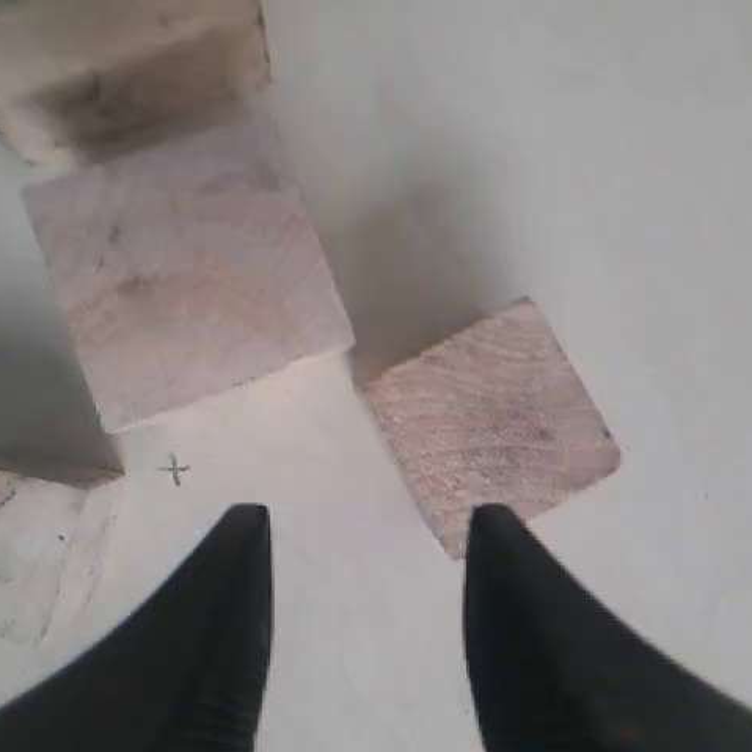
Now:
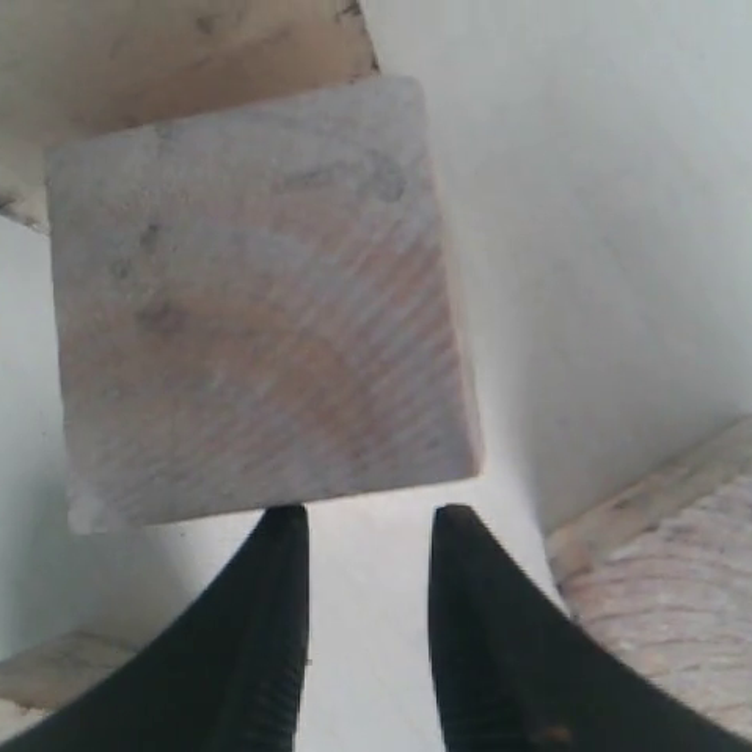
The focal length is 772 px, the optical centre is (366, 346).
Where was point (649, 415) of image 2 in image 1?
[428, 310]
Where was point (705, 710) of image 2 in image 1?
[436, 454]
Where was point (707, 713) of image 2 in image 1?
[436, 456]
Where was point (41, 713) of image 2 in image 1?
[8, 475]
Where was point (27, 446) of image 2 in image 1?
out of view
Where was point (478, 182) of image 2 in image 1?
[330, 142]
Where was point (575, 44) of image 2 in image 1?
[402, 55]
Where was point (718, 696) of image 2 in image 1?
[443, 447]
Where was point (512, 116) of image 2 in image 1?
[357, 99]
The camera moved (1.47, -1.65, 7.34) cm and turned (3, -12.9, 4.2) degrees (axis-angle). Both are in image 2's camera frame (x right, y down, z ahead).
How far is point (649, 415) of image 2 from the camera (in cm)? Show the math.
Same point in image 1: (428, 310)
Lens distortion: small
Corrected for the turn = (428, 310) rotated by (-3, 12.9, -4.2) degrees = (607, 339)
Parallax in y = 339 - 415 = -76 px
Pixels from centre = 339 - 346 = -7 px
Depth = (focal length × move down - pixels from centre × move ahead) / parallax = (772 × (-1.65) - (-7) × 7.34) / (-76) = (-1273.8 - (-51.38)) / (-76) = -1222.42 / (-76) = 16.1 cm
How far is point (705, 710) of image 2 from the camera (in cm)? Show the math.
Same point in image 1: (436, 454)
Lens distortion: small
Corrected for the turn = (436, 454) rotated by (-3, 12.9, -4.2) degrees = (629, 490)
Parallax in y = 490 - 710 = -220 px
Pixels from centre = 490 - 346 = 144 px
Depth = (focal length × move down - pixels from centre × move ahead) / parallax = (772 × (-1.65) - 144 × 7.34) / (-220) = (-1273.8 - 1056.96) / (-220) = -2330.76 / (-220) = 10.6 cm
